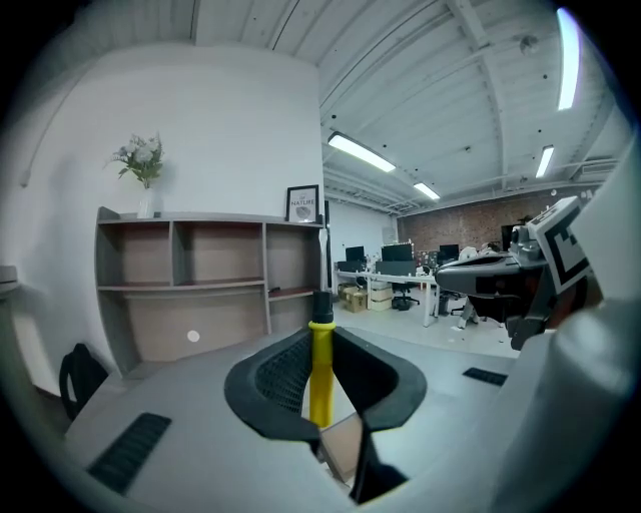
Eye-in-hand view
**Question:** Tell me which of the surface at <280, 159> and the surface at <345, 227> is more distant from the lens.
**Answer:** I think the surface at <345, 227>.

**Question:** Tell me which of the surface at <360, 320> and the surface at <335, 151> is more distant from the lens.
**Answer:** I think the surface at <360, 320>.

**Question:** Tell me which of the surface at <368, 243> and the surface at <252, 125> is more distant from the lens.
**Answer:** I think the surface at <368, 243>.

